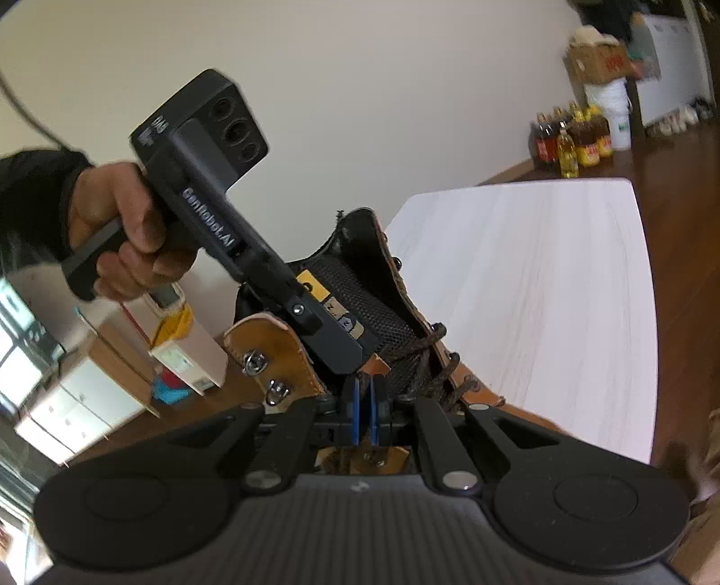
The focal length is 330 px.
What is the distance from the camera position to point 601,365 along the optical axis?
26.1cm

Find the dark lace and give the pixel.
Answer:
(418,344)

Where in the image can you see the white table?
[540, 293]

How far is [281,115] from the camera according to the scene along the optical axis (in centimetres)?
137.6

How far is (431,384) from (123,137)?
1761mm

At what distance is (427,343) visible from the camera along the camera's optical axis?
0.181 m

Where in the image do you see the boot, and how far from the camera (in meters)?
(454, 387), 0.177 meters

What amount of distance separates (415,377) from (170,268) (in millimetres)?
161

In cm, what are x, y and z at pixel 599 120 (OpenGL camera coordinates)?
(151.8, 117.9, -144.7)

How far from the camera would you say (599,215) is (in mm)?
394

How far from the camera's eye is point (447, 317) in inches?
15.29

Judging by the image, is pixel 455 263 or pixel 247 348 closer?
pixel 247 348

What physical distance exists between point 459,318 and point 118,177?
36.0cm

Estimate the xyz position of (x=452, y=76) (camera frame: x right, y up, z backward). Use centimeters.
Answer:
(51.7, 128.0, -147.2)

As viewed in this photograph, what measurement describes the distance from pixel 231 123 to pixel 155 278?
4.36 inches

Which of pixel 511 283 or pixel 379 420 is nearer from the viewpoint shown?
pixel 379 420

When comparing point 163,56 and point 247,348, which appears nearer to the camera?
point 247,348

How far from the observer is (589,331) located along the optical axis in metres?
0.292

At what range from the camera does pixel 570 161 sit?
158.0cm

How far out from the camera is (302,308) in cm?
15.9
